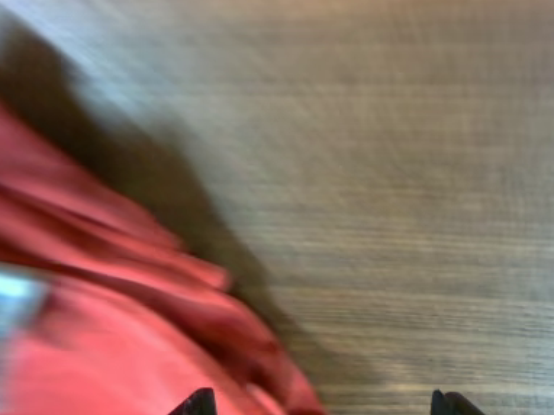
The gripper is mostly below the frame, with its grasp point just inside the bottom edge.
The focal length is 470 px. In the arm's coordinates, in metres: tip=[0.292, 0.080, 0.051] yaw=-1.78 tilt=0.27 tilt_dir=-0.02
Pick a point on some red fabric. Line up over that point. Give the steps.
Red fabric: at (141, 335)
Going straight down, the gripper lands at: (345, 315)
Offset right in the picture ≈ -0.066 m
Offset up in the picture ≈ -0.006 m
Picture right, in the arm's axes = (cos(yaw), sin(yaw)) = (cos(-1.78), sin(-1.78)) = (-0.208, -0.978)
Picture up, in the arm's axes = (-sin(yaw), cos(yaw)) = (0.978, -0.208)
Move = offset right × picture right + offset up × picture up = -0.066 × (-0.208, -0.978) + (-0.006) × (0.978, -0.208) = (0.008, 0.066) m
New position = tip + move = (0.292, 0.080) + (0.008, 0.066) = (0.300, 0.146) m
Distance to move = √(0.008² + 0.066²) = 0.066 m
Lined up before the move (within 0.02 m)? 0.066 ≥ 0.02, so no
